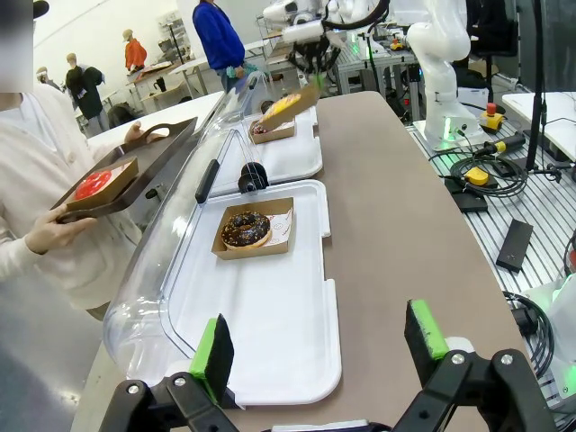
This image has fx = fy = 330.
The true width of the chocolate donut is 9.1 cm.
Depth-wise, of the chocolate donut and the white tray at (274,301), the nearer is the white tray.
